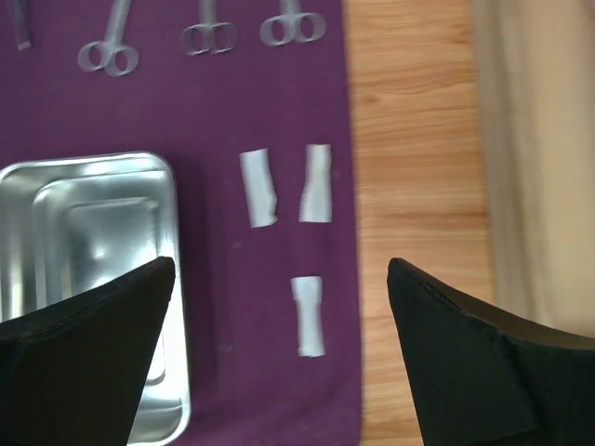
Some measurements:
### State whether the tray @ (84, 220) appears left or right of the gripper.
Left

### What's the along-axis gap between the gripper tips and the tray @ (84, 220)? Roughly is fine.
5 inches

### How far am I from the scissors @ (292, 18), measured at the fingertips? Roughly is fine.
11 inches

